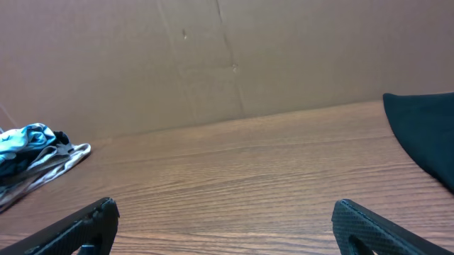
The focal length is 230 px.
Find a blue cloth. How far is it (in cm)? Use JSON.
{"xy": [29, 139], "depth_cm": 54.7}
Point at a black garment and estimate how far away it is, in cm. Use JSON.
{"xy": [420, 114], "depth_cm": 43.5}
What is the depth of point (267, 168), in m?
0.420
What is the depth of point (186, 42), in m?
0.586
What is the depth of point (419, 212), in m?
0.273
